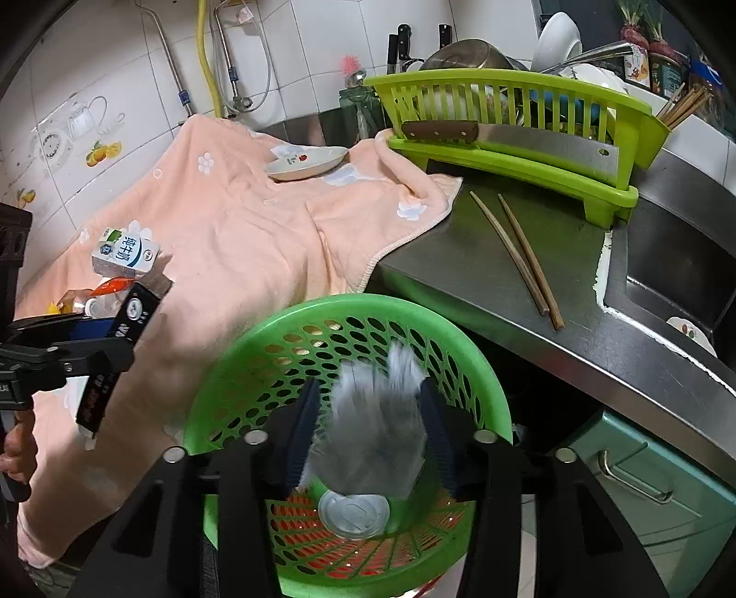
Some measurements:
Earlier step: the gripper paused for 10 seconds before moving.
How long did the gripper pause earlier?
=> The gripper paused for 10 seconds.
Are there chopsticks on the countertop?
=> Yes, there are chopsticks lying on the countertop.
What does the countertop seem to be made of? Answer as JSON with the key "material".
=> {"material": "metal"}
In this picture, how far from the camera is the box at (135, 310)?
=> Approx. 10.7 cm.
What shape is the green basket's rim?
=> The green basket's rim is round.
